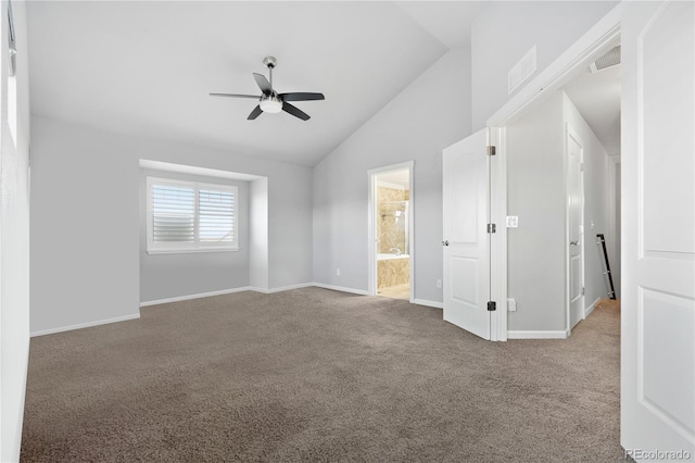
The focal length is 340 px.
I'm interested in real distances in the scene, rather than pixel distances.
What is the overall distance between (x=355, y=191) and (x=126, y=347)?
405cm

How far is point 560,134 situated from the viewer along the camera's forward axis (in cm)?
332

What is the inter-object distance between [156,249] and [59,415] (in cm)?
365

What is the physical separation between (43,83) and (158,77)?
1.04 metres

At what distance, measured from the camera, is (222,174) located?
583cm

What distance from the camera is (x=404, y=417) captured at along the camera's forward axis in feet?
6.24

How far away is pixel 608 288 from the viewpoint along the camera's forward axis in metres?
5.34

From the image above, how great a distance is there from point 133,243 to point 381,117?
417cm

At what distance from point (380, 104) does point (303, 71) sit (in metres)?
1.68

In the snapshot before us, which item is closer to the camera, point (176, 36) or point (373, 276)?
point (176, 36)

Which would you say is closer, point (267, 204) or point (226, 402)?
point (226, 402)

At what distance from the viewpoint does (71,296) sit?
12.7ft

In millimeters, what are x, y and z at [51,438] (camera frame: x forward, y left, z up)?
(1761, 1550, -1084)

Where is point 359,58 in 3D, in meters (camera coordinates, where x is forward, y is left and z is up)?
(4.39, -0.16, 2.26)

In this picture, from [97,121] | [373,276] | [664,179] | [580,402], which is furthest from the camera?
[373,276]

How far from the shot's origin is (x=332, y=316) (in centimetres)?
430

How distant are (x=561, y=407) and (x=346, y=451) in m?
1.35

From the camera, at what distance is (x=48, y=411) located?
2.04 metres

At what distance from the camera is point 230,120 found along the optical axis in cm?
476

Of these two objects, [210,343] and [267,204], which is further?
[267,204]

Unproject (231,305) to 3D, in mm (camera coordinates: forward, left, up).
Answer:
(5035, 1733, -1114)

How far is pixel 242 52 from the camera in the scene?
3.72m

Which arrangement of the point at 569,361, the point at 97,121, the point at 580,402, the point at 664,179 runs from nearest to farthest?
the point at 664,179, the point at 580,402, the point at 569,361, the point at 97,121
